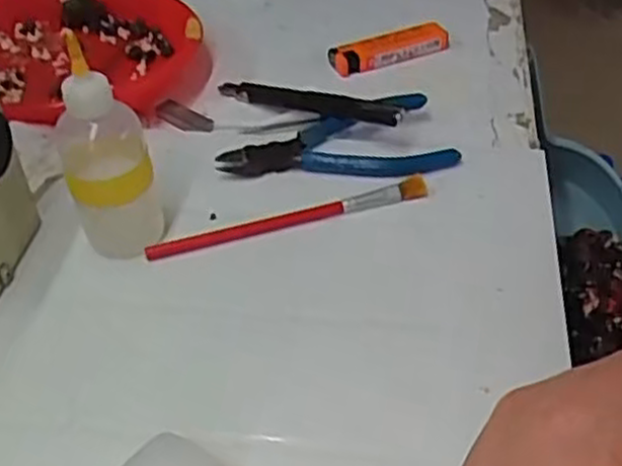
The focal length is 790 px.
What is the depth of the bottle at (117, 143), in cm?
35.9
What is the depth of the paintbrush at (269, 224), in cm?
39.1
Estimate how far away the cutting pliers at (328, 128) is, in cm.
44.7
